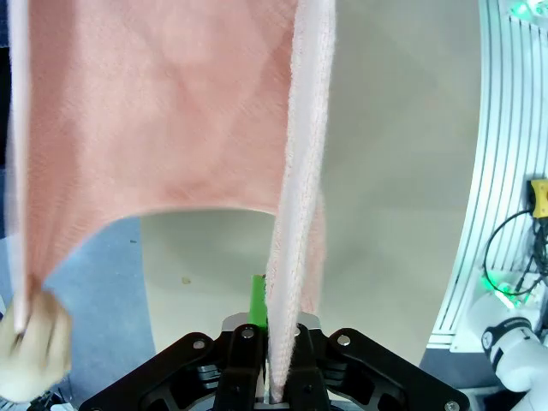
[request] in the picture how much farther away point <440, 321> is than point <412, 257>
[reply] 166 millimeters
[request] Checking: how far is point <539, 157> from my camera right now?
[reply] 514 millimeters
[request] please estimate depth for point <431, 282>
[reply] 496 millimeters
